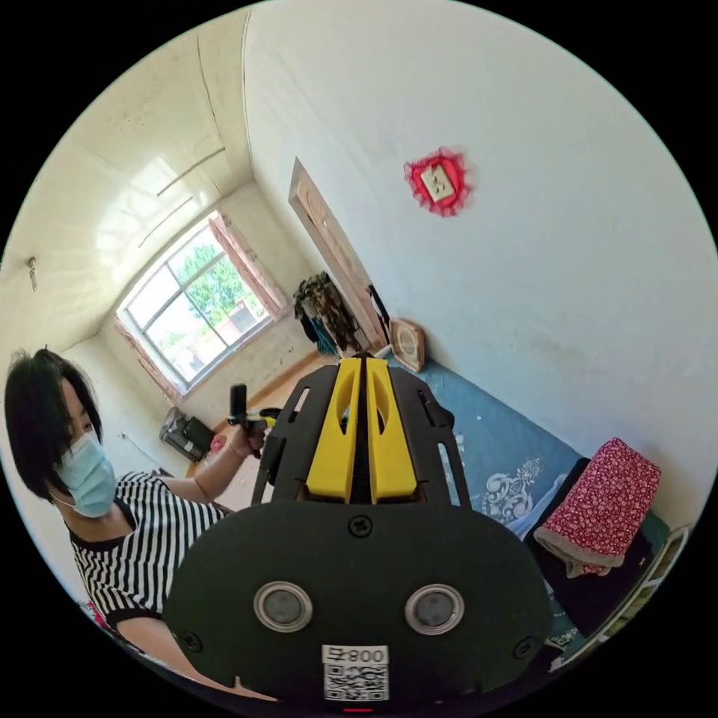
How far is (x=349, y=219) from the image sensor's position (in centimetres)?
112.4

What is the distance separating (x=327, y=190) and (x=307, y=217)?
135.2cm

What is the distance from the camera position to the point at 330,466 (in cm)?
6.5

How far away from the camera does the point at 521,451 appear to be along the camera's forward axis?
759mm

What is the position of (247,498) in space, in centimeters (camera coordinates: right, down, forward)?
(-129.7, 155.3, 202.9)

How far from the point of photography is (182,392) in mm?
3404

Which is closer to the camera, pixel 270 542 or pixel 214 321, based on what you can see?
pixel 270 542

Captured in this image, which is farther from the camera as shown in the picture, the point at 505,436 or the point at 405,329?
the point at 405,329

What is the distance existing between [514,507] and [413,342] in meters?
1.145

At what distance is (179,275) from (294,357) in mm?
2766

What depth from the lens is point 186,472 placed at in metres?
3.162

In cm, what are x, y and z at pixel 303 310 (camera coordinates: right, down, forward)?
(-77.8, -84.5, 297.0)

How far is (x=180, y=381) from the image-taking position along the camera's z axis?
3476 mm

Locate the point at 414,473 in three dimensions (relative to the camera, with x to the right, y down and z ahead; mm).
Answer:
(19, 35, 63)

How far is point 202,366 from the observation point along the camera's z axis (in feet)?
11.781

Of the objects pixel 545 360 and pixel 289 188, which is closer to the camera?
pixel 545 360

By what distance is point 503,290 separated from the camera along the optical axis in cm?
58.8

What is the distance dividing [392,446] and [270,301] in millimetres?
3891

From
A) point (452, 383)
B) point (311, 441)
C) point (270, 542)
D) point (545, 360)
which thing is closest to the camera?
point (270, 542)

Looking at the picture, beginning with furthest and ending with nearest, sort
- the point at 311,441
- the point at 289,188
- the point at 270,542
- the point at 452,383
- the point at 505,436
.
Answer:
the point at 289,188 → the point at 452,383 → the point at 505,436 → the point at 311,441 → the point at 270,542

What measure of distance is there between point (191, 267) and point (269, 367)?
8.046ft

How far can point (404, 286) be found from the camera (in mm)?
1165

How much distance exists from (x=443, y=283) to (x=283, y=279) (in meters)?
3.295
